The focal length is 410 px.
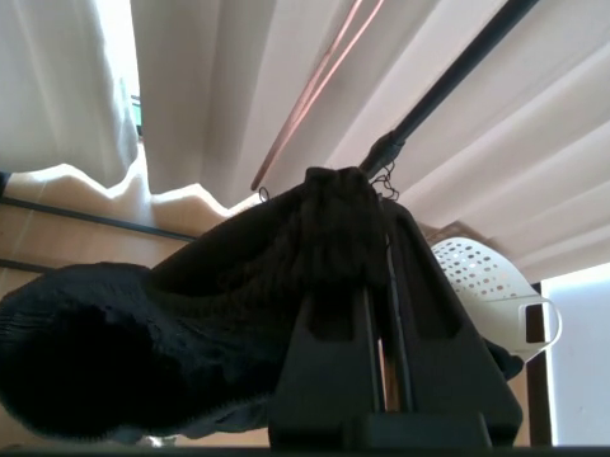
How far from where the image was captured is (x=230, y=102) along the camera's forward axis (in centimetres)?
83.4

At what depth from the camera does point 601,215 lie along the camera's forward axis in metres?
0.992

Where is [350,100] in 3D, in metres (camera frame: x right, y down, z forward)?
(0.087, -0.238, 0.765)

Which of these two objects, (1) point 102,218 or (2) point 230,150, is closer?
(2) point 230,150

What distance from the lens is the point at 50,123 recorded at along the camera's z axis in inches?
40.07

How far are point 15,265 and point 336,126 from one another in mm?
897

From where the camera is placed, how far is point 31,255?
1.125m

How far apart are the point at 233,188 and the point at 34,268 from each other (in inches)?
21.50

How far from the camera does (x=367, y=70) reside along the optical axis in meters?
0.688

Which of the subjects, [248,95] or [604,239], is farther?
[604,239]

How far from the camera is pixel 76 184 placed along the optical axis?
47.97 inches

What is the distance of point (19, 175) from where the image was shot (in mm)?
1182

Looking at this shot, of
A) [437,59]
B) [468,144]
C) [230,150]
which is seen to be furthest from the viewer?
[230,150]

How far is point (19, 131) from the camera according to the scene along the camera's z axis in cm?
99.7

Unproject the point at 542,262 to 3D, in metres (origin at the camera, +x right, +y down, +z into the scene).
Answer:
(0.807, 0.115, 1.328)

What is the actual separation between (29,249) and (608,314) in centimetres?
168.8

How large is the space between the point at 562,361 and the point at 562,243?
0.445 metres

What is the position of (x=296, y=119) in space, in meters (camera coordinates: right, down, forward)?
(-0.014, -0.239, 0.912)

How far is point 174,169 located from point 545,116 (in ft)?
2.926

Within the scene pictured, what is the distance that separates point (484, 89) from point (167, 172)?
81.7 cm

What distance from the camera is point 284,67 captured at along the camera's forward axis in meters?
0.724

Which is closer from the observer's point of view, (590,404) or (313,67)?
(313,67)

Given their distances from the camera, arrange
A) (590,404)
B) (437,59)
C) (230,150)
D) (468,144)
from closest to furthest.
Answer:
(437,59), (468,144), (230,150), (590,404)
